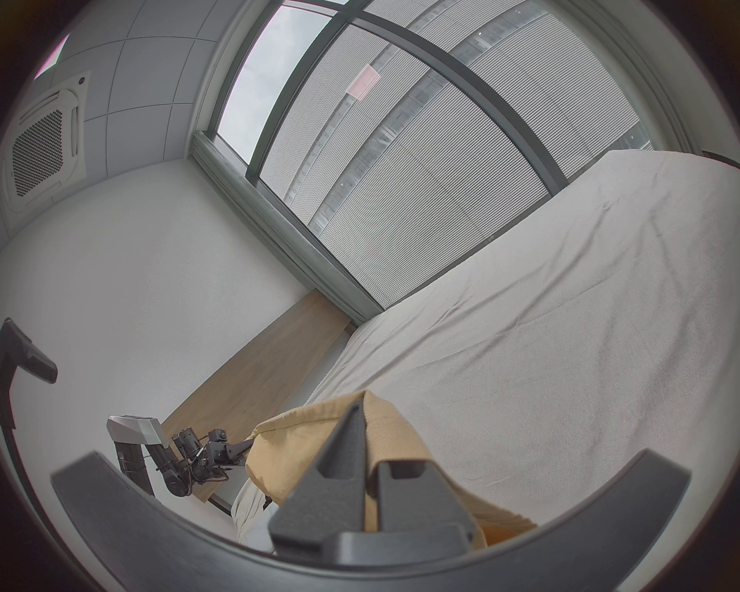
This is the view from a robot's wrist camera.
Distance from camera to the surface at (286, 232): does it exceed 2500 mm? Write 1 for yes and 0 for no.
0
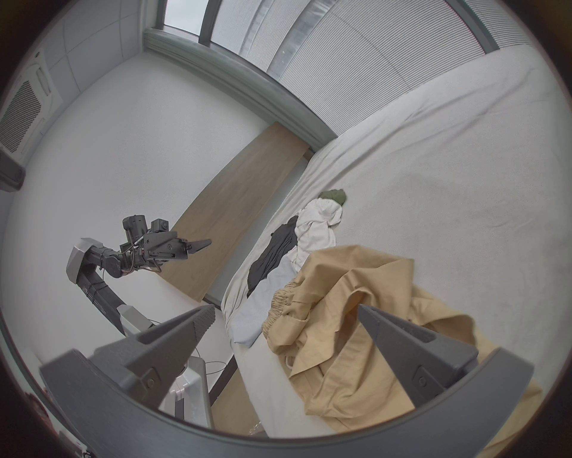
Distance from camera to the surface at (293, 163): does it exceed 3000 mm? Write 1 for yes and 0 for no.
0
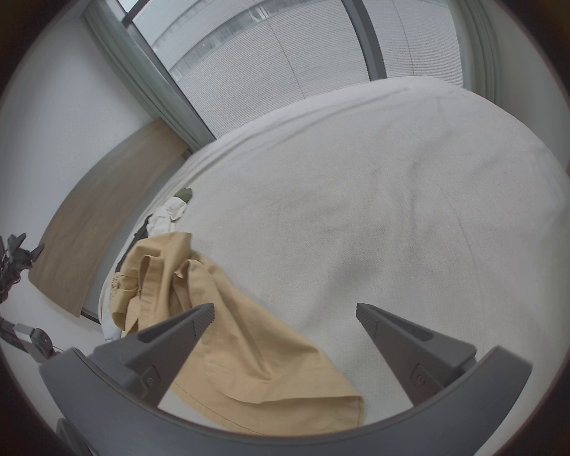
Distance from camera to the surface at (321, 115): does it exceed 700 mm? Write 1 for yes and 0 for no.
0
